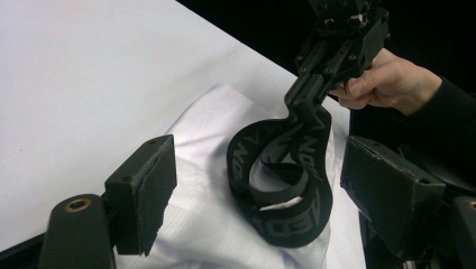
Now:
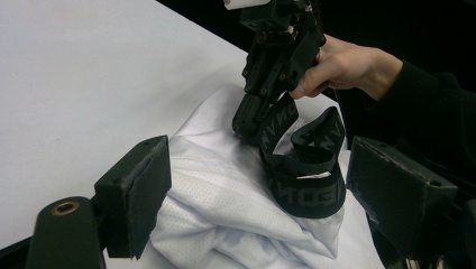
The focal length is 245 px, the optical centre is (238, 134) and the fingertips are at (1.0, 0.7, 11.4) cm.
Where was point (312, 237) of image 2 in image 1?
[295, 267]
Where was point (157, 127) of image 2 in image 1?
[138, 134]
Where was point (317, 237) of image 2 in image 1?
[302, 265]
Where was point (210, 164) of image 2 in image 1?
[188, 184]
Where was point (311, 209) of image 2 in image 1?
[285, 239]
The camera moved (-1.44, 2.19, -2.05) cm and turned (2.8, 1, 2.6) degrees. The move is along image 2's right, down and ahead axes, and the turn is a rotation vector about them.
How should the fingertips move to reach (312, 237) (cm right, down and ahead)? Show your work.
Same point in image 1: (295, 267)
Lens distortion: small
With the camera's turn undone = (295, 267) rotated by (-2.8, -1, -2.6) degrees = (298, 280)
Disparity in y = 280 - 237 = 43 px
Pixels from centre = 280 - 134 = 146 px
Depth = (focal length * move down - pixels from centre * move ahead) / disparity = (245 * 2.19 - 146 * (-2.05)) / 43 = (536.55 - (-299.3)) / 43 = 835.85 / 43 = 19.4 cm
Right of the camera = (x - centre x) * depth / focal length = (312 - 238) * 19.4 / 245 = 5.9 cm
Down from the camera = (y - centre y) * depth / focal length = (237 - 134) * 19.4 / 245 = 8.2 cm
Offset = (right, down, depth) - fingertips = (5.9, 8.2, 19.4) - (1.0, 0.7, 11.4) = (4.9, 7.5, 8.0) cm
Between the fingers? no
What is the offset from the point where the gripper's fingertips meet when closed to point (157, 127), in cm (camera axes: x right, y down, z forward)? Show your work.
Same point in image 1: (138, 134)
Lens distortion: small
With the camera's turn undone = (138, 134) rotated by (-2.8, -1, -2.6) degrees = (133, 151)
Disparity in x = 133 - 157 = -24 px
Pixels from centre = 133 - 238 = -105 px
Depth = (focal length * move right - pixels from centre * move ahead) / disparity = (245 * (-1.44) - (-105) * (-2.05)) / (-24) = (-352.8 - 215.25) / (-24) = -568.05 / (-24) = 23.7 cm
Right of the camera = (x - centre x) * depth / focal length = (157 - 238) * 23.7 / 245 = -7.8 cm
Down from the camera = (y - centre y) * depth / focal length = (127 - 134) * 23.7 / 245 = -0.7 cm
Offset = (right, down, depth) - fingertips = (-7.8, -0.7, 23.7) - (1.0, 0.7, 11.4) = (-8.8, -1.4, 12.3) cm
Between the fingers? no
